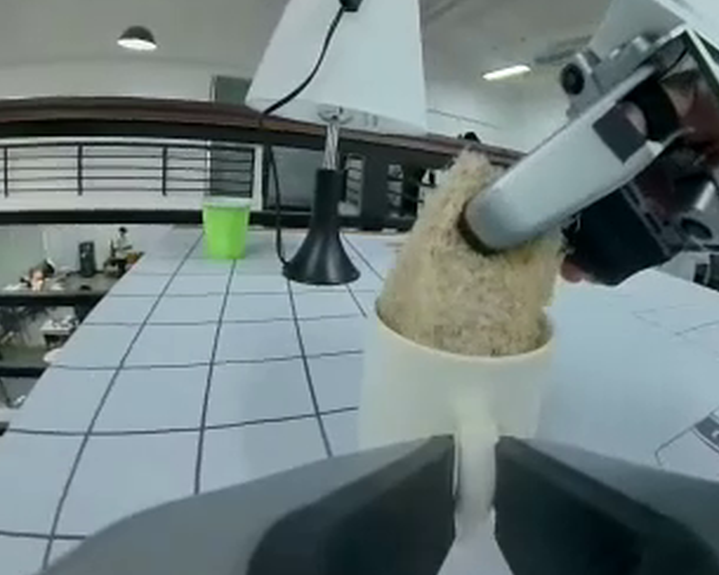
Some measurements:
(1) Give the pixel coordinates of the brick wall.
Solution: I can't spot any brick wall.
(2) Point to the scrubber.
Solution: (472, 283)
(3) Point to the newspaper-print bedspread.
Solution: I can't tell, because I don't see any newspaper-print bedspread.
